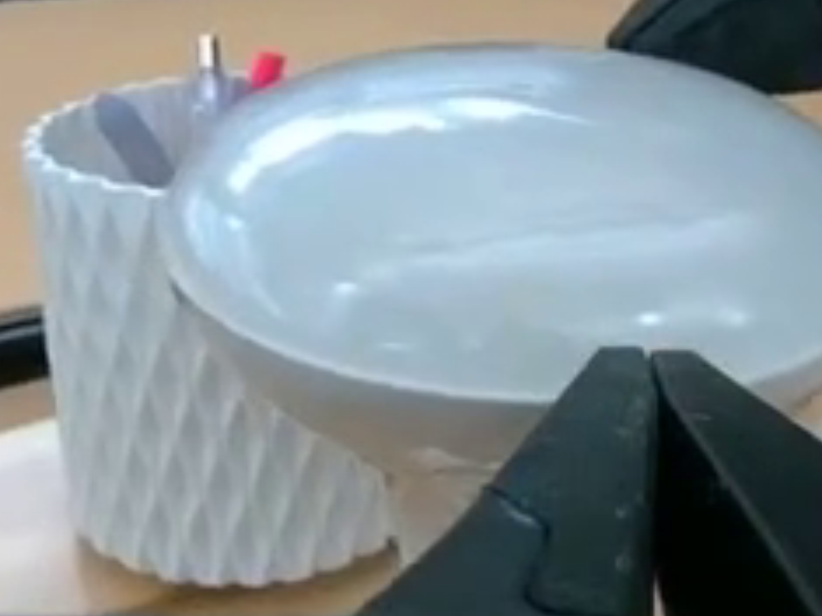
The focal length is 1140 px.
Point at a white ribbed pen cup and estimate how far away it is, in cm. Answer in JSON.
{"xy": [229, 502], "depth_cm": 30.1}
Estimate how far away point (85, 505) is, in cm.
31.8
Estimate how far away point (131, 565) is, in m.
0.314
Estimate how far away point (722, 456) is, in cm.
7.9
